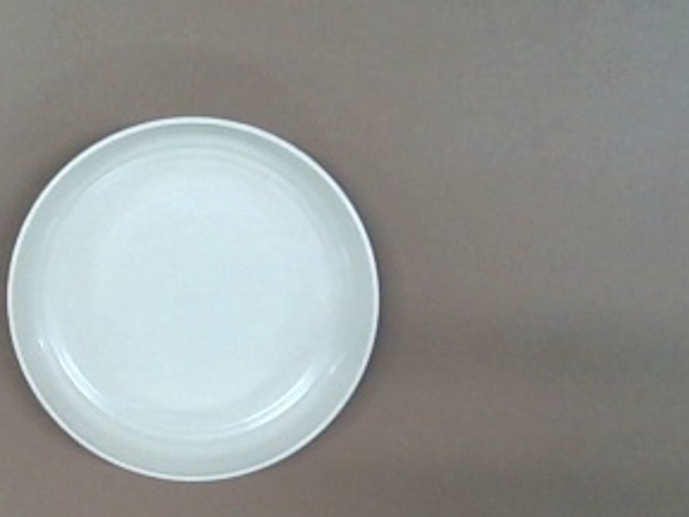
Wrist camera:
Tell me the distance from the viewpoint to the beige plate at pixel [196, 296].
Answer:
509 mm
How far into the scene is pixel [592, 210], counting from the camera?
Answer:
536 mm
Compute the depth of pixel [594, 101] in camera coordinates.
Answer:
526 mm
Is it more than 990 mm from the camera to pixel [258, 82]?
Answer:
no
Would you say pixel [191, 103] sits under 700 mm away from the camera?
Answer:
yes
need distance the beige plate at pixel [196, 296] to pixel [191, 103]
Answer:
104 mm
